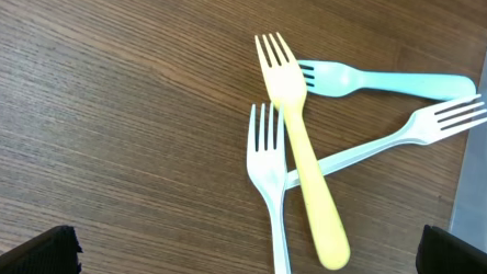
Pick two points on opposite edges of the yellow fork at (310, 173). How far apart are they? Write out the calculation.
Actual size: about 16.3 cm
Edge pixels: (271, 34), (338, 269)
Apparent size = sqrt((338 - 271)^2 + (269 - 34)^2) = 244 px
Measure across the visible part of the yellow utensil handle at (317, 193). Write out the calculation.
Actual size: about 10.3 cm
Edge pixels: (295, 113), (338, 268)
Apparent size = sqrt((338 - 295)^2 + (268 - 113)^2) = 161 px
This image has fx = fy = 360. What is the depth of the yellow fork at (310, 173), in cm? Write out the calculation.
Depth = focal length * actual size / apparent size = 360 * 16.3 / 244 = 24.0 cm
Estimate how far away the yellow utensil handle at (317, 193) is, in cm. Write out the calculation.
Depth = focal length * actual size / apparent size = 360 * 10.3 / 161 = 23.0 cm
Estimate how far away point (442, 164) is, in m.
0.267
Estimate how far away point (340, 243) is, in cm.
22.6
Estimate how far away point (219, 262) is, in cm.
22.0
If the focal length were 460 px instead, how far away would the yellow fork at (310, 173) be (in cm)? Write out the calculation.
Depth = focal length * actual size / apparent size = 460 * 16.3 / 244 = 30.7 cm
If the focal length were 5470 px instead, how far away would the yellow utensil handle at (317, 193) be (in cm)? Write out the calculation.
Depth = focal length * actual size / apparent size = 5470 * 10.3 / 161 = 349.9 cm
